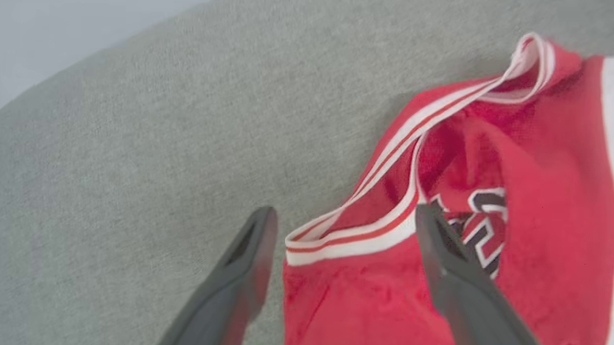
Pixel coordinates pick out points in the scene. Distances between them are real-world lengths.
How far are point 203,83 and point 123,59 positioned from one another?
3.29 inches

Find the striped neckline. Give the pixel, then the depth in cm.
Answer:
[360, 234], 18.5 cm

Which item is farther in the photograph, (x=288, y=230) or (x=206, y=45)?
(x=206, y=45)

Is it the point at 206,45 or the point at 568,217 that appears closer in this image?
the point at 568,217

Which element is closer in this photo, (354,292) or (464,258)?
(464,258)

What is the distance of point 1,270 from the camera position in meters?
0.284

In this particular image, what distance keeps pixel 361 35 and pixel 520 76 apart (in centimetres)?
11.6

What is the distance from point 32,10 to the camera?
1.561 ft

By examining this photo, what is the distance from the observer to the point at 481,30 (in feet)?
0.732

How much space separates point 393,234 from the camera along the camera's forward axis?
0.582 ft

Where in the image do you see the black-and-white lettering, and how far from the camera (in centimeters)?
(484, 232), 15.0 centimeters

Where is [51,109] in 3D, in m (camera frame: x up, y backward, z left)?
(0.051, -0.306, 0.207)

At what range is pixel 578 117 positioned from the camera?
147 mm

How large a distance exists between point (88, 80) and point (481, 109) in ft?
0.986

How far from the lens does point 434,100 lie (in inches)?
6.87

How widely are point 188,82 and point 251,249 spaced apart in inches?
8.53

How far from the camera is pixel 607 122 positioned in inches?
5.48

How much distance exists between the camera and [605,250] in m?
0.117

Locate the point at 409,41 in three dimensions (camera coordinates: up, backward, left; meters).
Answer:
(0.090, -0.234, -0.070)
